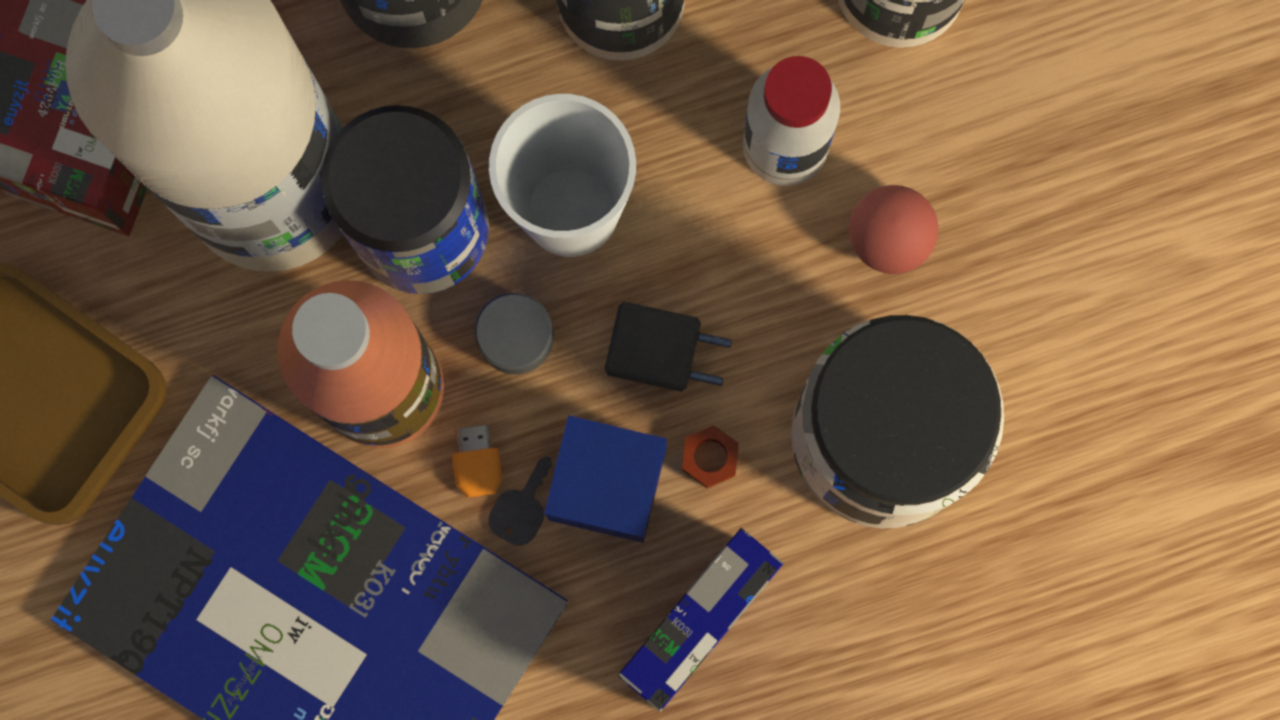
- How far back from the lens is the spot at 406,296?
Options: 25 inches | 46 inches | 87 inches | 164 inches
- 46 inches
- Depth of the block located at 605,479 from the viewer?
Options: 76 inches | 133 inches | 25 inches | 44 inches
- 44 inches
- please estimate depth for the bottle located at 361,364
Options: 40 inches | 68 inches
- 40 inches
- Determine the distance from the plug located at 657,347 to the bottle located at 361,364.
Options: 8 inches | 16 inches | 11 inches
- 8 inches
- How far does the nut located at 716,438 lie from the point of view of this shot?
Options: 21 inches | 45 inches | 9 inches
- 45 inches
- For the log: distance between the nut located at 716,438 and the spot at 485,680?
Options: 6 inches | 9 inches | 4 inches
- 6 inches
